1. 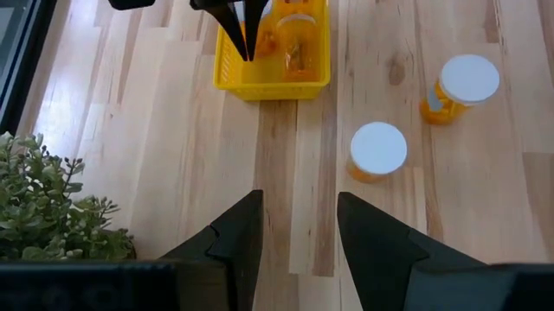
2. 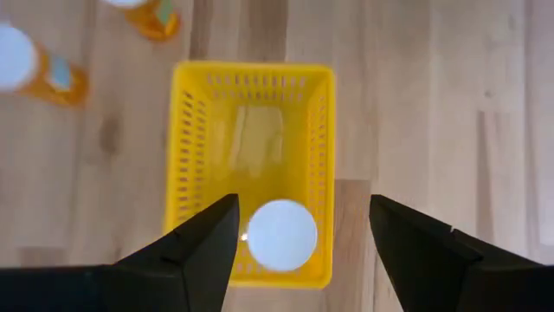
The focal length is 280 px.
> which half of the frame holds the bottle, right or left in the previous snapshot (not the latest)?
right
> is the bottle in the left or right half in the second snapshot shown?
left
